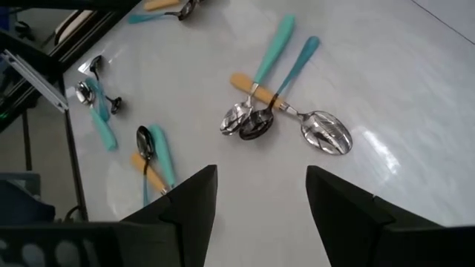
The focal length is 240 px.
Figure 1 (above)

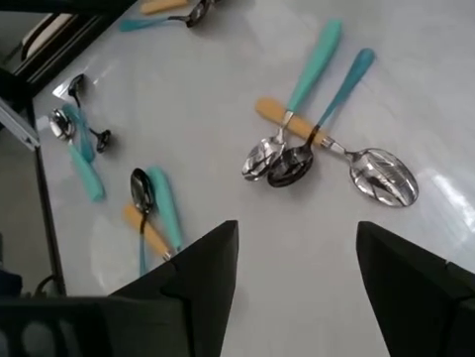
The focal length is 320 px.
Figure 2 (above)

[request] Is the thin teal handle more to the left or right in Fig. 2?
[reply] left
